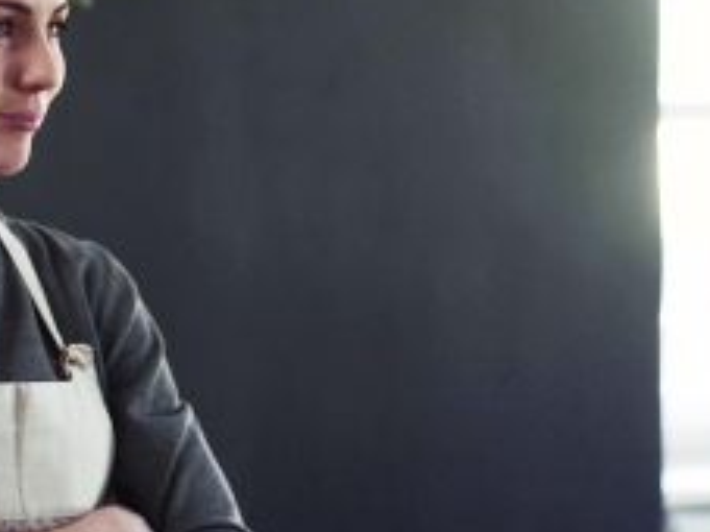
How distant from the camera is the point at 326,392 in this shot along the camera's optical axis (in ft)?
14.3

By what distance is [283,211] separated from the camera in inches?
170

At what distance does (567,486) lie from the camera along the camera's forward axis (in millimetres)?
4481

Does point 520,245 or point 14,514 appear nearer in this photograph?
point 14,514

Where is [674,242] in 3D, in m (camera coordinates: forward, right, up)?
(4.98, 0.72, 0.05)

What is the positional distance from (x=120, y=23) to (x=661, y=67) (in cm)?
130

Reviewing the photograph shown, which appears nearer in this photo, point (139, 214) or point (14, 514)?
point (14, 514)

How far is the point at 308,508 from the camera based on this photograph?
4.35 meters

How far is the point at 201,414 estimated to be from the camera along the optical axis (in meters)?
4.28

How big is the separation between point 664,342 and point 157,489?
3155mm

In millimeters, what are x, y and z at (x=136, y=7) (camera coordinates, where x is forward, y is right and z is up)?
(4219, -427, 504)

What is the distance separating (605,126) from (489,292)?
1.36ft

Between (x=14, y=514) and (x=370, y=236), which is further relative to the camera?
(x=370, y=236)

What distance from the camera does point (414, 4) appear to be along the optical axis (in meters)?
4.35

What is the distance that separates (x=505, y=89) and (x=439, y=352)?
1.79 ft

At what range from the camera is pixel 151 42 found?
423 centimetres

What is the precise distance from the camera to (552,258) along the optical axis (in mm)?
4447

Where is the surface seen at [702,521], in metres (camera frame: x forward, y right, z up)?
(4.58, 0.72, -0.53)

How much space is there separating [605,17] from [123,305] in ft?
8.69

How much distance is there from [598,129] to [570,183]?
0.12 m

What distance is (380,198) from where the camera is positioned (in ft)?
14.3
